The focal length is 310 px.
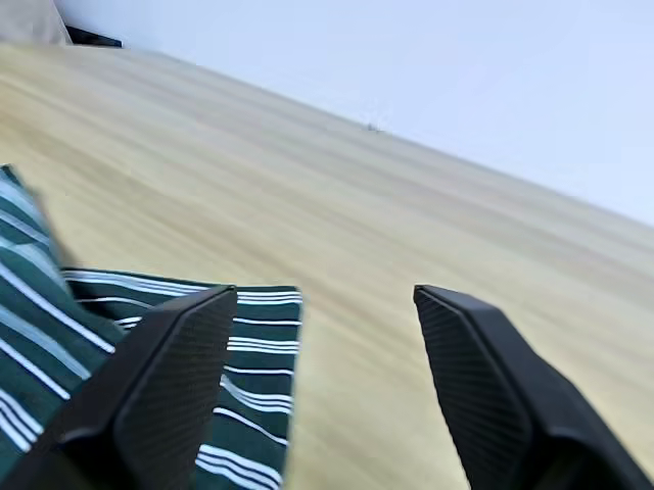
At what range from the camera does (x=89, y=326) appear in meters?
0.164

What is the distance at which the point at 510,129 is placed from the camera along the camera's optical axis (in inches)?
21.23

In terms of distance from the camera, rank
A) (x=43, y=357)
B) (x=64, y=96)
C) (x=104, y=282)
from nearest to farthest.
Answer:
(x=43, y=357), (x=104, y=282), (x=64, y=96)

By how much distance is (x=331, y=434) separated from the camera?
0.490 feet

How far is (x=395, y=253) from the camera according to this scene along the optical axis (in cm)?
29.2

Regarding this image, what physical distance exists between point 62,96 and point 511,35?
0.675m

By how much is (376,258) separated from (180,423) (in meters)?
0.226

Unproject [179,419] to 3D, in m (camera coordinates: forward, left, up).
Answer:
(0.067, 0.032, -0.034)

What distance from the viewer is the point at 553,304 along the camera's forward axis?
0.276 meters

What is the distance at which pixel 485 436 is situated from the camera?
63 mm

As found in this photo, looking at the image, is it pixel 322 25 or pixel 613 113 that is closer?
pixel 613 113

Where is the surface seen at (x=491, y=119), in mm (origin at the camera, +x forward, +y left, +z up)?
(549, -289, 256)

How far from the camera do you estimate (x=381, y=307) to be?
22.7 centimetres

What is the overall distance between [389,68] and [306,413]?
64.2 cm

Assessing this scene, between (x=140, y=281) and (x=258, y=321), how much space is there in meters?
0.079

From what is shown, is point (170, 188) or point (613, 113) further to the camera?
point (613, 113)

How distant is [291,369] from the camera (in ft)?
0.563

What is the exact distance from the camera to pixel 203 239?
247 millimetres

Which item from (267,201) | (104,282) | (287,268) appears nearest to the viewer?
(104,282)

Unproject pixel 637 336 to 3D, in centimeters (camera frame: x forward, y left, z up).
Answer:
(26.2, -26.5, -6.1)

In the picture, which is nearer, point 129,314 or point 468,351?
point 468,351

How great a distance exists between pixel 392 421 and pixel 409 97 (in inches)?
24.05

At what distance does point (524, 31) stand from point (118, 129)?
598 mm
